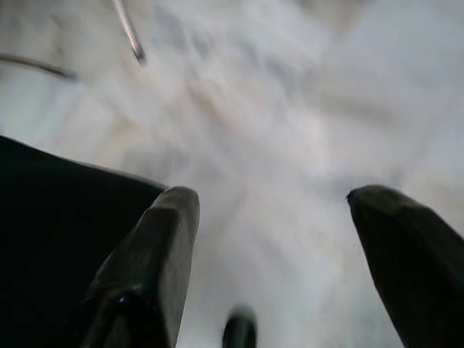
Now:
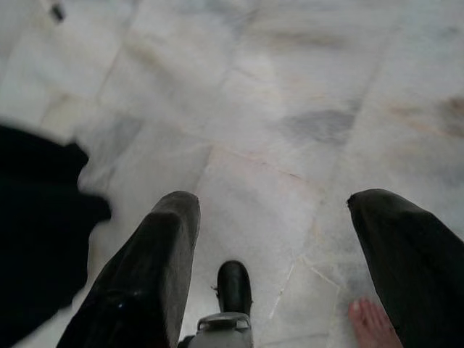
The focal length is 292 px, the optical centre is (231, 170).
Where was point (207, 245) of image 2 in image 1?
[225, 285]
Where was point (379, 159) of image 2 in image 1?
hidden
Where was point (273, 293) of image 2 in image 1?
out of view
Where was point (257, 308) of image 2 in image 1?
out of view
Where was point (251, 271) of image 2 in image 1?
[263, 323]
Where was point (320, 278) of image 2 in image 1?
out of view
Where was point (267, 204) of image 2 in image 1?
[291, 258]
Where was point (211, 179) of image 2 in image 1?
[240, 221]
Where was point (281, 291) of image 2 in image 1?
out of view
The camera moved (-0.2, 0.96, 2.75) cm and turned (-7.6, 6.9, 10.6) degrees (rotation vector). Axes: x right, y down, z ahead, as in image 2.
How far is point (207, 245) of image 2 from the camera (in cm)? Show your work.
In image 1: (225, 285)
Lens distortion: small
Without the rotation = (225, 285) rotated by (7.6, -6.9, -10.6) degrees = (208, 245)
Parallax in x = 208 − 207 = 1 px, too small to triangulate
Depth by eye ≈ 61.7 cm
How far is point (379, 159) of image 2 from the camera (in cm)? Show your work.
In image 1: hidden, so can't triangulate
Depth by eye ≈ 60.8 cm
